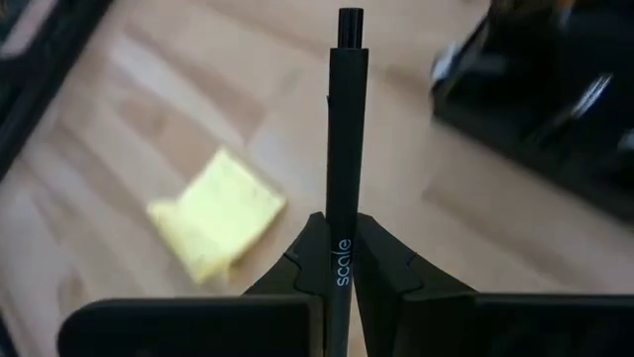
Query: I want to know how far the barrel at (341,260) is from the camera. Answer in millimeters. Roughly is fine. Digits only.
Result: 100
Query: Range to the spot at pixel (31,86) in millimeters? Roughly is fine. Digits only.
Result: 365
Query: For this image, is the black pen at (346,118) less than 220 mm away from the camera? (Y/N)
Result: Y
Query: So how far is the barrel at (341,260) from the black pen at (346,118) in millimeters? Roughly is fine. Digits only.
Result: 43
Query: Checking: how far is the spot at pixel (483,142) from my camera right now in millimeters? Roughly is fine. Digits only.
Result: 182
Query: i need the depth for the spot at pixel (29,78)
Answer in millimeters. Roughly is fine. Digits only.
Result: 359
